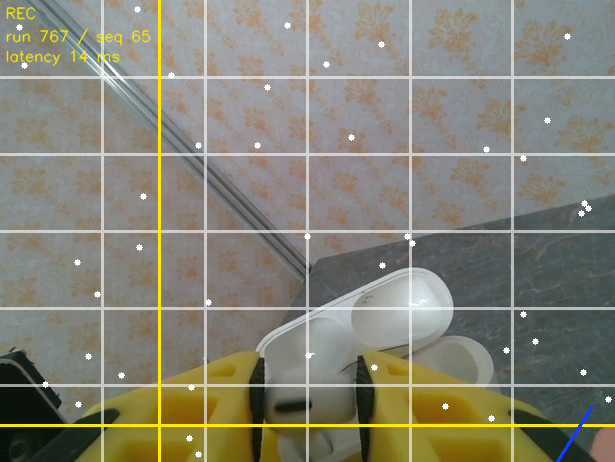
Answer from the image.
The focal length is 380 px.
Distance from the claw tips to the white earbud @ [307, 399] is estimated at 1.1cm.
